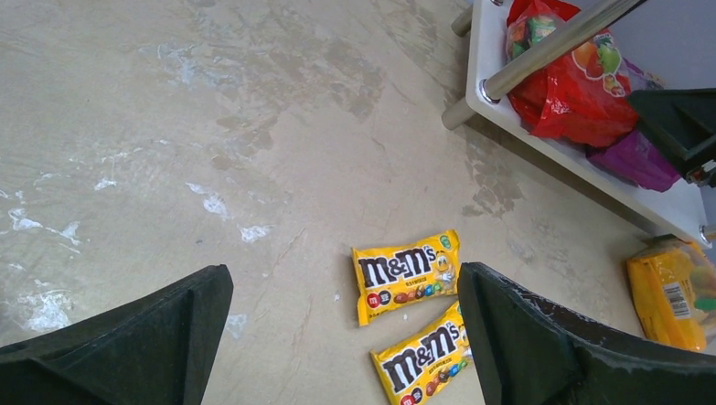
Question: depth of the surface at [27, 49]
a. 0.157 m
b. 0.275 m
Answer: b. 0.275 m

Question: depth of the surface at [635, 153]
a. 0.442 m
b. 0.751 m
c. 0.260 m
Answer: a. 0.442 m

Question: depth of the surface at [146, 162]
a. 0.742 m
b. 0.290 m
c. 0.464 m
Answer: b. 0.290 m

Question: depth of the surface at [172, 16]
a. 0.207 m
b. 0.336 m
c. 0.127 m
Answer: b. 0.336 m

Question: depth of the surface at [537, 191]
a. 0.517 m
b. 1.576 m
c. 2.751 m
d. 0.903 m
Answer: a. 0.517 m

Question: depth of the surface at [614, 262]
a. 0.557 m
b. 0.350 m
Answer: a. 0.557 m

